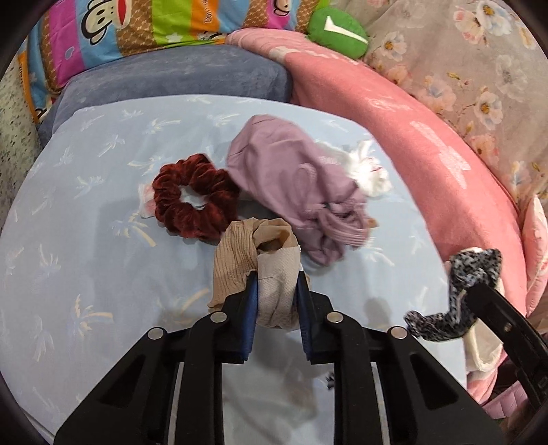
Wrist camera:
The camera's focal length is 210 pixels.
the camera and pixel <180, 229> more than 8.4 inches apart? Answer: No.
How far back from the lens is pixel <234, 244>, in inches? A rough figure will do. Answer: 5 inches.
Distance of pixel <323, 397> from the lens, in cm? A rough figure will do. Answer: 13 centimeters.
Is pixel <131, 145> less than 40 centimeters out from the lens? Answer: Yes.
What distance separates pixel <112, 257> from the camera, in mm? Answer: 143 millimeters.
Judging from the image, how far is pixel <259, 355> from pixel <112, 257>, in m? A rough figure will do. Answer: 0.15 meters.
